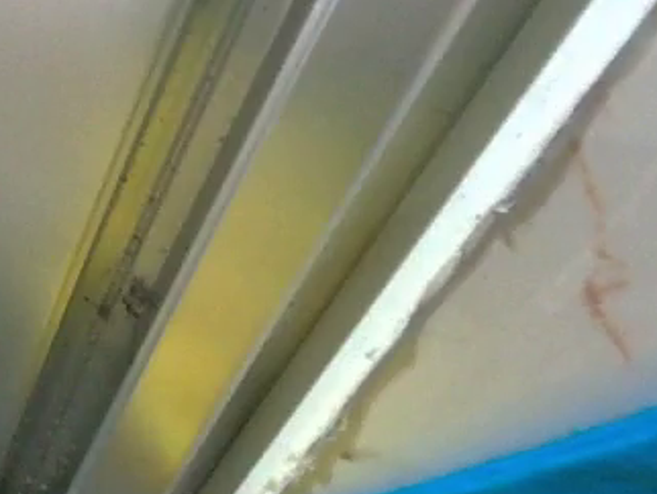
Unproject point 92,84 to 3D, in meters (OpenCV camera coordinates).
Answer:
(-0.018, -0.013, 0.061)

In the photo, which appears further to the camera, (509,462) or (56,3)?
(509,462)

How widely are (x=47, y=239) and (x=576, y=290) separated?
0.152 feet

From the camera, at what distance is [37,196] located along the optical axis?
0.066m

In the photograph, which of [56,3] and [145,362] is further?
[145,362]

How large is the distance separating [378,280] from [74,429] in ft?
0.129

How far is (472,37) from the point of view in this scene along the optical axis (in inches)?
2.41

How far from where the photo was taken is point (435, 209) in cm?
6.9

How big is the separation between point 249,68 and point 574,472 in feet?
0.162

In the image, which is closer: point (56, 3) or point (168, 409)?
point (56, 3)

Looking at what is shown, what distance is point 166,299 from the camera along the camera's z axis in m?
0.076

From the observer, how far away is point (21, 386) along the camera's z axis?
0.080 m

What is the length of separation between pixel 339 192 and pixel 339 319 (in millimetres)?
14

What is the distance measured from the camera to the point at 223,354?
0.254 ft

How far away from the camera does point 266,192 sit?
0.068 m

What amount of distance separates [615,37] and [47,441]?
0.229 feet

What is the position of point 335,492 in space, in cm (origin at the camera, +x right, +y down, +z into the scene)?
(0.1, 2.6, 8.6)

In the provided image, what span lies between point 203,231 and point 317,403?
2.1 cm

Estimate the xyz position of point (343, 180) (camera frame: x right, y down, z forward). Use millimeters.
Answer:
(1, -5, 68)

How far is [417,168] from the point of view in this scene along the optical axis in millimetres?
67

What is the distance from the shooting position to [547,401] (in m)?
0.079
